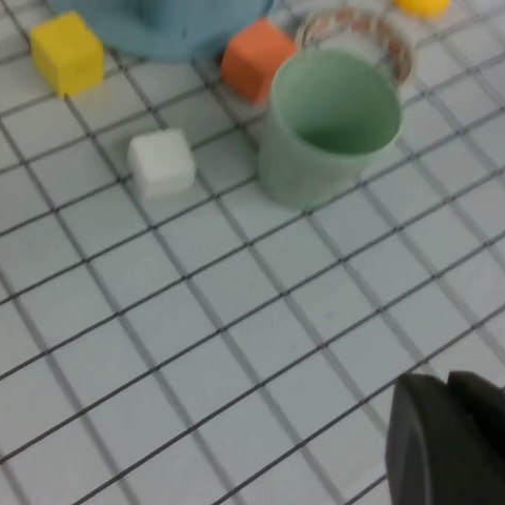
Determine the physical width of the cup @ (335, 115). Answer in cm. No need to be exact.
about 8 cm

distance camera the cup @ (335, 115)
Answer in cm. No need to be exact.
about 43 cm

